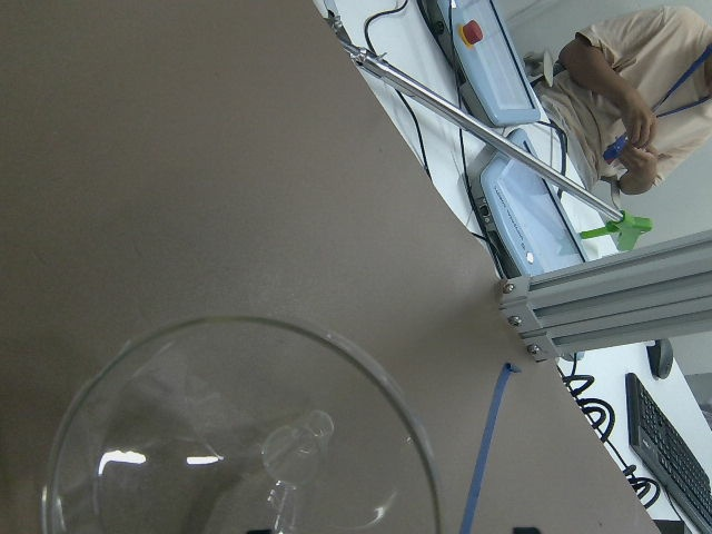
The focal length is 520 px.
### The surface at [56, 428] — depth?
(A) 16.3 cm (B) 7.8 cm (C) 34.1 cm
(A)

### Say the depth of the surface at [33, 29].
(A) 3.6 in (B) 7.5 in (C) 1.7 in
(B)

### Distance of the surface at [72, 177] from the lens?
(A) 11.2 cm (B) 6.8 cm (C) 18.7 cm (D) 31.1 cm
(C)

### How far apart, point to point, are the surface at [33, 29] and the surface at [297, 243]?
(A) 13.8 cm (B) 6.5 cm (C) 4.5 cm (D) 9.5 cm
(A)

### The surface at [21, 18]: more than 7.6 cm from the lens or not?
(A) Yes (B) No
(A)

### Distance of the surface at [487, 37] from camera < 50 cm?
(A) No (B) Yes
(A)

